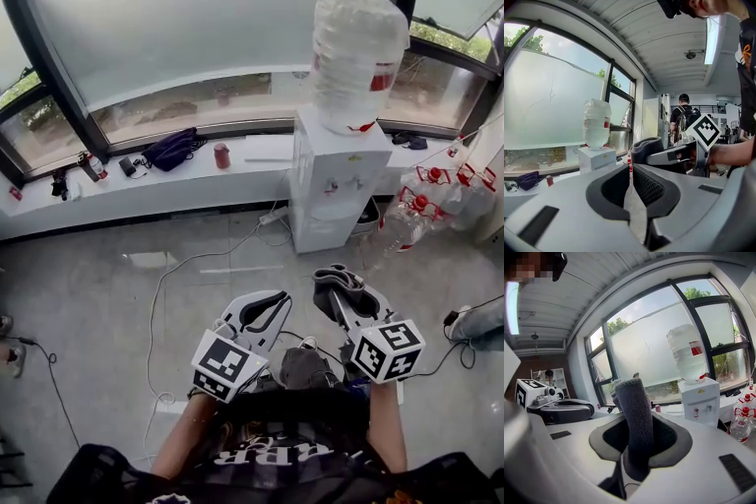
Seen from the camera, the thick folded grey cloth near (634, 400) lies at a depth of 7 centimeters.
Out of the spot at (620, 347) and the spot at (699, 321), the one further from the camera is the spot at (620, 347).
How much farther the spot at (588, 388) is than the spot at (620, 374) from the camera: 40 centimeters.
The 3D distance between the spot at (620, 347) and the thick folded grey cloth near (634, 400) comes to 158 centimeters.
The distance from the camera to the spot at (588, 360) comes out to 212 centimeters.
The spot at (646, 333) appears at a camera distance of 115 centimeters.
